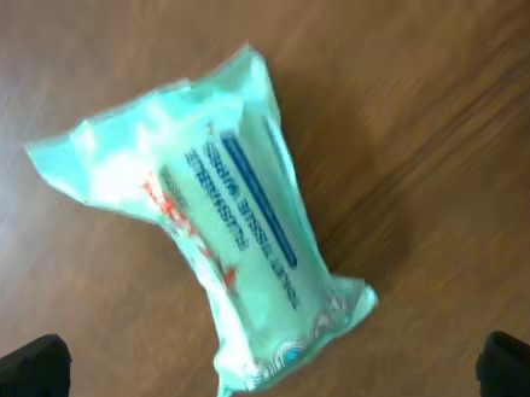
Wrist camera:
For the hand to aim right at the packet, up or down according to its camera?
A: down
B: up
B
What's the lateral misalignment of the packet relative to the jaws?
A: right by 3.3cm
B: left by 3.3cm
B
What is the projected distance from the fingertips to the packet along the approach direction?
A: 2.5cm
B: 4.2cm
B
